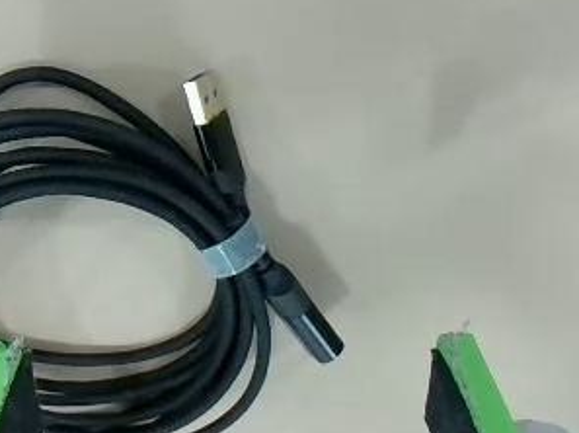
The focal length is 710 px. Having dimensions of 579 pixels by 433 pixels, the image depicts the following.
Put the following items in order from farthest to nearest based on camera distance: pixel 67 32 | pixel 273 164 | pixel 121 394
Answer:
1. pixel 121 394
2. pixel 273 164
3. pixel 67 32

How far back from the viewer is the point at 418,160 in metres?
0.213

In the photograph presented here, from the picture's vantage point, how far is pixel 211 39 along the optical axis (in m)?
0.193

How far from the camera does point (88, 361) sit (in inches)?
9.03

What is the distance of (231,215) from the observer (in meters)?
0.198

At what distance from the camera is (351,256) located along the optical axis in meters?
0.225

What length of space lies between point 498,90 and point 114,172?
0.116 meters

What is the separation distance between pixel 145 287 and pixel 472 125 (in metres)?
0.115

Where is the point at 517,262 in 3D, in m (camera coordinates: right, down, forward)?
(0.077, 0.016, 0.231)

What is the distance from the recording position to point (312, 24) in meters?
0.194

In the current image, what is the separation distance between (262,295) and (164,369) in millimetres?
51

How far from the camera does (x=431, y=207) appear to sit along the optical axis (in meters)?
0.220

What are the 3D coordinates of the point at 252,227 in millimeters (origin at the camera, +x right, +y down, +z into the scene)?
(-10, 3, 200)

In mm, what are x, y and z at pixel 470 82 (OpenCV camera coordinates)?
(55, -39, 205)

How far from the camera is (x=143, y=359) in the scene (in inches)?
9.10

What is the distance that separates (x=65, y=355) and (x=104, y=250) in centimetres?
4.3

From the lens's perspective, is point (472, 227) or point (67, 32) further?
point (472, 227)

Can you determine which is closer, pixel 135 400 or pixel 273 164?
pixel 273 164

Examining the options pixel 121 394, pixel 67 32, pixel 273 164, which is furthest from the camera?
pixel 121 394

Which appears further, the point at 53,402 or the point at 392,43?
the point at 53,402

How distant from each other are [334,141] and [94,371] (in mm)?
114

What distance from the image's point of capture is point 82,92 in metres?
0.194
